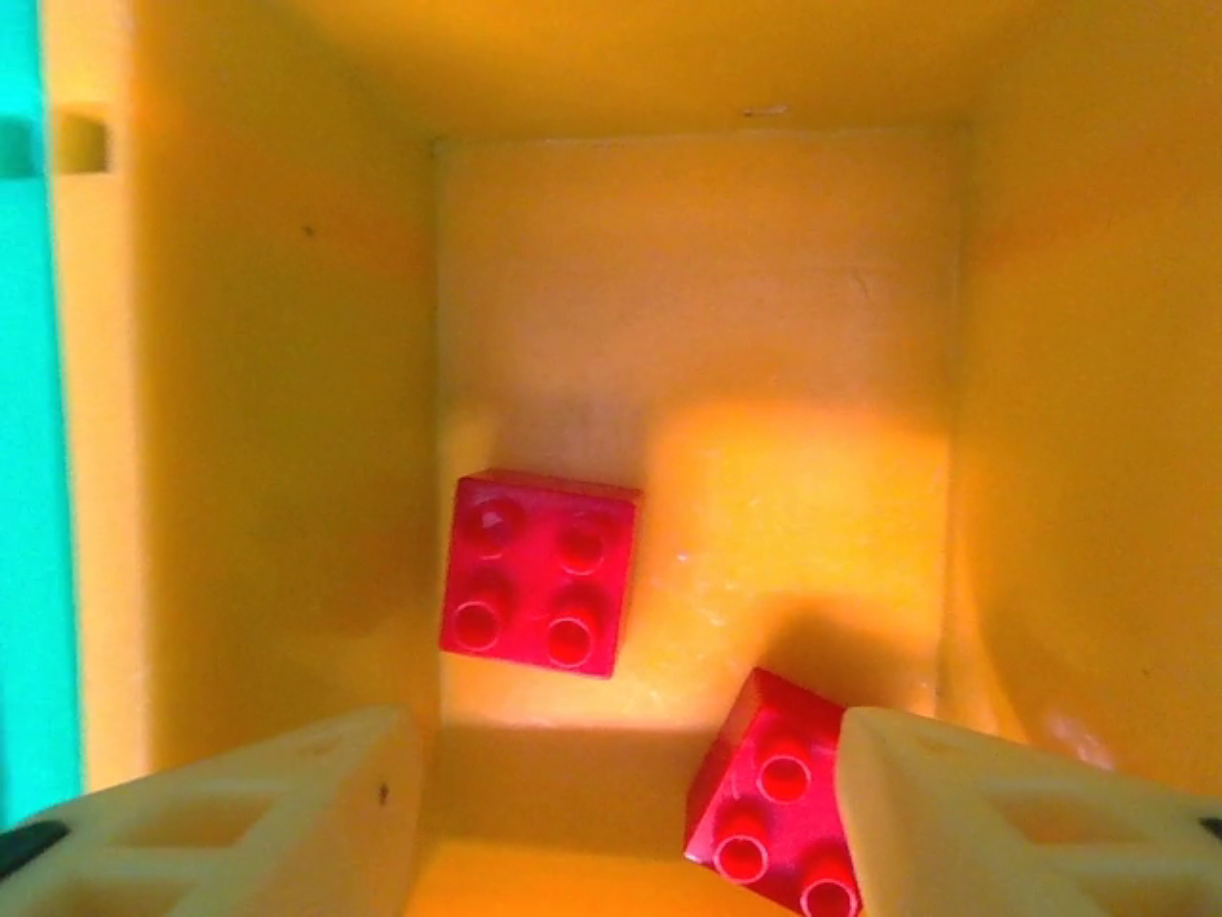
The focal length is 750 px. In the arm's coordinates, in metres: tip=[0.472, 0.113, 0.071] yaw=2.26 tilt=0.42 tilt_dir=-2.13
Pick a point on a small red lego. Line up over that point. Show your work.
Small red lego: pixel (541, 545)
Going straight down, the gripper lands at: (662, 624)
Offset right in the picture: about -0.019 m
Offset up in the picture: about 0.018 m
Picture right, in the arm's axes = (cos(yaw), sin(yaw)) = (cos(2.26), sin(2.26)) = (-0.636, 0.772)
Picture up, in the arm's axes = (-sin(yaw), cos(yaw)) = (-0.772, -0.636)
Move = offset right * picture right + offset up * picture up = -0.019 * (-0.636, 0.772) + 0.018 * (-0.772, -0.636) = (-0.002, -0.026) m
Target = tip + move = (0.472, 0.113) + (-0.002, -0.026) = (0.470, 0.087) m
Distance to move = sqrt((-0.002)^2 + (-0.026)^2) = 0.026 m
Lined up already (within 0.02 m)? 0.026 >= 0.02, so no
